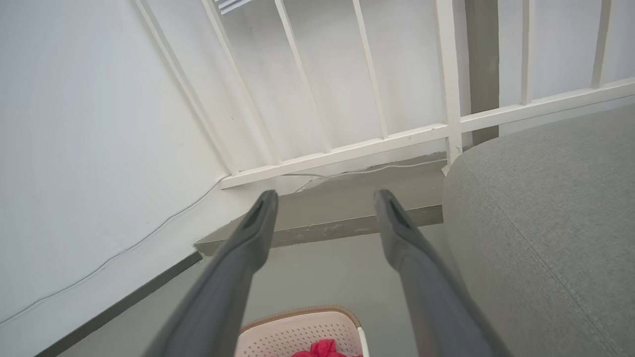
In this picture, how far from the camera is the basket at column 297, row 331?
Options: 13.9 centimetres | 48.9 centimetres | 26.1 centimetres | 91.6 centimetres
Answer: 48.9 centimetres
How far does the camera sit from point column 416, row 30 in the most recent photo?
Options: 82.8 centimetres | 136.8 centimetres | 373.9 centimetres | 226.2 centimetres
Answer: 82.8 centimetres
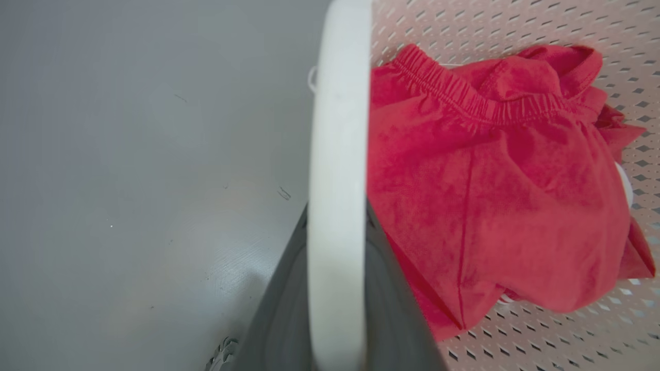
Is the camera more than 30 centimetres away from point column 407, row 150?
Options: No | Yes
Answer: No
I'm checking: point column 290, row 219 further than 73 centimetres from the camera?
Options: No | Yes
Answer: No
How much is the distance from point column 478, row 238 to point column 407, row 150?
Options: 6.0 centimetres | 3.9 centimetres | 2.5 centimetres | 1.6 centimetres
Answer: 6.0 centimetres
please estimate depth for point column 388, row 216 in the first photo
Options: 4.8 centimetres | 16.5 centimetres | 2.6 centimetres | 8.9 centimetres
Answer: 8.9 centimetres
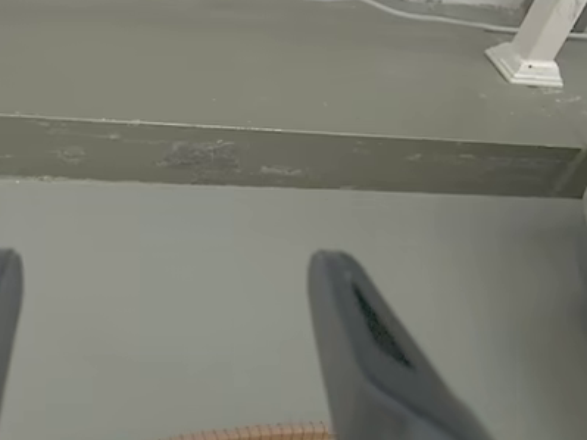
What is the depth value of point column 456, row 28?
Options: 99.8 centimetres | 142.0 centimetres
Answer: 99.8 centimetres
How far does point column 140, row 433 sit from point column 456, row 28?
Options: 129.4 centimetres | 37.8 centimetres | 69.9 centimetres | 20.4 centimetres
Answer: 69.9 centimetres
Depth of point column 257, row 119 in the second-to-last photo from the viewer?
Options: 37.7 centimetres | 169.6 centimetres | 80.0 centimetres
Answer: 37.7 centimetres
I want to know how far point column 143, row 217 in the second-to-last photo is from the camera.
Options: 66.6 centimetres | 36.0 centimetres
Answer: 36.0 centimetres
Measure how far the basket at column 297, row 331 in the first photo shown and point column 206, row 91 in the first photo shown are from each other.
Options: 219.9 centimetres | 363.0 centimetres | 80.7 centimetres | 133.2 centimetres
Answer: 80.7 centimetres
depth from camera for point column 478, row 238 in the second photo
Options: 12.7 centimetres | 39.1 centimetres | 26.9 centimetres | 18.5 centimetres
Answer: 12.7 centimetres
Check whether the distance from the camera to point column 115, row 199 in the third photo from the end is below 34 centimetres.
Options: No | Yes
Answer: No
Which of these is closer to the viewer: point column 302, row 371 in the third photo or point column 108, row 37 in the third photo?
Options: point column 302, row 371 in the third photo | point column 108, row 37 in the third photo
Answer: point column 302, row 371 in the third photo
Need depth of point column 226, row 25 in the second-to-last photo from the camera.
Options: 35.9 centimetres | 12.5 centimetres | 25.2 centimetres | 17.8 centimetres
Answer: 35.9 centimetres
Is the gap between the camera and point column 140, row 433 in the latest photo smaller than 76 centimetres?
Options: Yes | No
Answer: Yes
